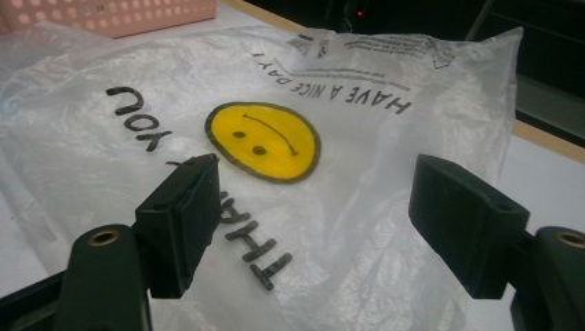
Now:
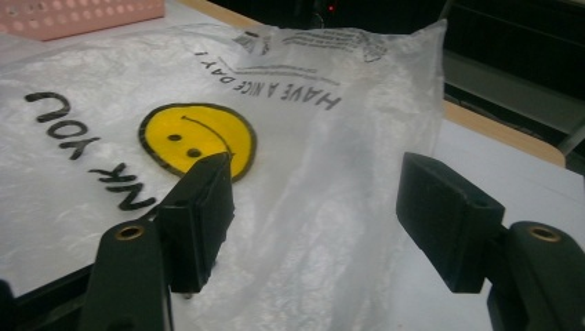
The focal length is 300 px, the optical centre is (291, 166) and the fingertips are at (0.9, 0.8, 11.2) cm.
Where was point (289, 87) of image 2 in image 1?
[354, 90]
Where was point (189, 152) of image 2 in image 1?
[255, 149]
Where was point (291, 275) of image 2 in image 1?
[368, 273]
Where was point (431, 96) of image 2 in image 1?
[502, 104]
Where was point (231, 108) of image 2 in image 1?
[290, 108]
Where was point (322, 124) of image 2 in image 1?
[392, 128]
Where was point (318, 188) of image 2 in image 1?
[388, 189]
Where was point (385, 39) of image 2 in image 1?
[453, 46]
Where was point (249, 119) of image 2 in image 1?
[310, 120]
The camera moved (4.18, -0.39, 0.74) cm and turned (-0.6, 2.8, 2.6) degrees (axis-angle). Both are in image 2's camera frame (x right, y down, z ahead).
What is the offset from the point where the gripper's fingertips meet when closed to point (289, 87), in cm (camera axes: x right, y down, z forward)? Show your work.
In image 1: (354, 90)
Lens distortion: small
With the camera's turn undone = (354, 90) rotated by (0.6, -2.8, -2.6) degrees = (335, 85)
Parallax in x = 335 − 289 = 46 px
Pixels from centre = 335 − 291 = 44 px
Depth = (focal length × move right − pixels from centre × move ahead) ÷ parallax = (300 × 4.18 − 44 × 0.74) ÷ 46 = (1254 − 32.56) ÷ 46 = 1221.44 ÷ 46 = 26.6 cm
Right of the camera = (x − centre x) × depth ÷ focal length = (289 − 291) × 26.6 ÷ 300 = -0.2 cm
Down from the camera = (y − centre y) × depth ÷ focal length = (87 − 166) × 26.6 ÷ 300 = -7.0 cm
From the fingertips = (right, down, depth) − fingertips = (-0.2, -7.0, 26.6) − (0.9, 0.8, 11.2) = (-1.1, -7.8, 15.4) cm
Would closing now pinch that exact spot? no
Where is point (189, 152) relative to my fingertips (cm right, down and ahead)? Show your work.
In image 1: (255, 149)
Lens distortion: small
With the camera's turn undone = (255, 149) rotated by (0.6, -2.8, -2.6) degrees = (239, 148)
Parallax in x = 239 − 189 = 50 px
Pixels from centre = 239 − 291 = -52 px
Depth = (focal length × move right − pixels from centre × move ahead) ÷ parallax = (300 × 4.18 − (-52) × 0.74) ÷ 50 = (1254 − (-38.48)) ÷ 50 = 1292.48 ÷ 50 = 25.8 cm
Right of the camera = (x − centre x) × depth ÷ focal length = (189 − 291) × 25.8 ÷ 300 = -8.8 cm
Down from the camera = (y − centre y) × depth ÷ focal length = (152 − 166) × 25.8 ÷ 300 = -1.2 cm
From the fingertips = (right, down, depth) − fingertips = (-8.8, -1.2, 25.8) − (0.9, 0.8, 11.2) = (-9.7, -2.0, 14.6) cm
Would closing now pinch that exact spot? no
